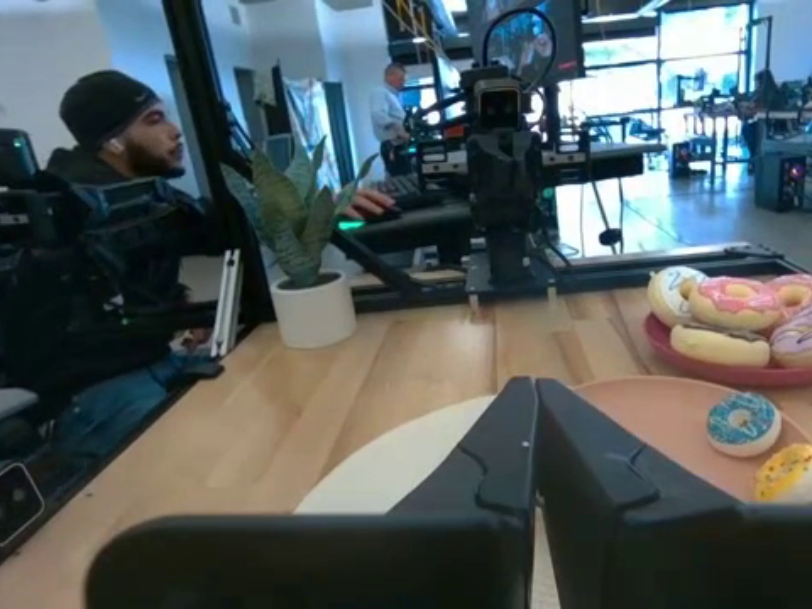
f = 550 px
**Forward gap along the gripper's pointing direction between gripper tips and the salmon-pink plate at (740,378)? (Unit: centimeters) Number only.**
31.7

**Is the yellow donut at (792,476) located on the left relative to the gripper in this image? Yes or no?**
No.

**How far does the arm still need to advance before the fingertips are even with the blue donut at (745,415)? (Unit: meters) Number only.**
0.233

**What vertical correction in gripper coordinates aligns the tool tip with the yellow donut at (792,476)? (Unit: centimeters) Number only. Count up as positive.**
-13.6

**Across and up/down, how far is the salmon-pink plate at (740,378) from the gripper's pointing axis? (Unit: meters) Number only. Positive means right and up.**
0.201, -0.160

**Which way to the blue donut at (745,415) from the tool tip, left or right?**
right

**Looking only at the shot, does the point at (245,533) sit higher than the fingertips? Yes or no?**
No.

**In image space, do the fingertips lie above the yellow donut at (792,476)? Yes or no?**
Yes.

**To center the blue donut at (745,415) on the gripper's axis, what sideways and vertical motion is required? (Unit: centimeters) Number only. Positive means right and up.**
16.6, -14.5

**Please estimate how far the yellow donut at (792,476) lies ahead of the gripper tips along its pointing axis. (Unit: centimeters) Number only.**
15.5

